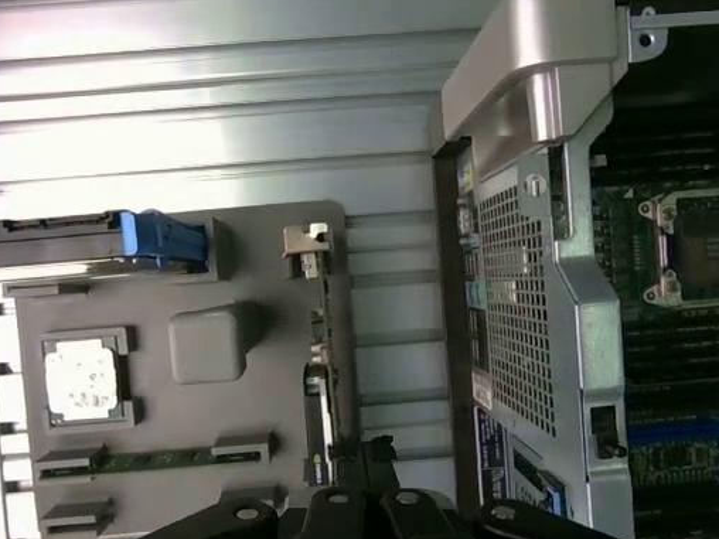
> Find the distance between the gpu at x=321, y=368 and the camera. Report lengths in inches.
11.6 inches
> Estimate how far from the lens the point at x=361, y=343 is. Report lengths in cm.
37.4 centimeters
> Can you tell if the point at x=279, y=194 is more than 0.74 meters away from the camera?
no
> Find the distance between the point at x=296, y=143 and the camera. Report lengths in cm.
37.1 centimeters
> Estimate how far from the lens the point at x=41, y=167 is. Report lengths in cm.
36.2 centimeters
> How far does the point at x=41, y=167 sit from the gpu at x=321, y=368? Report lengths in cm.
23.6 centimeters
